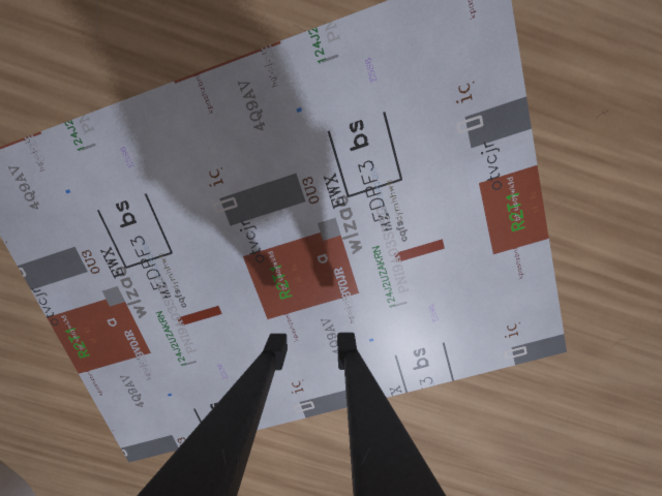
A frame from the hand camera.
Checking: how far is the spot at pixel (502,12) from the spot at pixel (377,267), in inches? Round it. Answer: about 5 in
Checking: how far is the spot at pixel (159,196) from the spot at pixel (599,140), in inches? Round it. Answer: about 9 in
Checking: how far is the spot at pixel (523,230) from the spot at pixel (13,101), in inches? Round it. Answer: about 11 in
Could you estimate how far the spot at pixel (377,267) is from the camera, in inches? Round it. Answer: about 6 in
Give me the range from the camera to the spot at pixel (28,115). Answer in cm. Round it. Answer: about 14 cm
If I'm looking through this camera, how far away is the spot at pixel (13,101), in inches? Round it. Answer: about 6 in
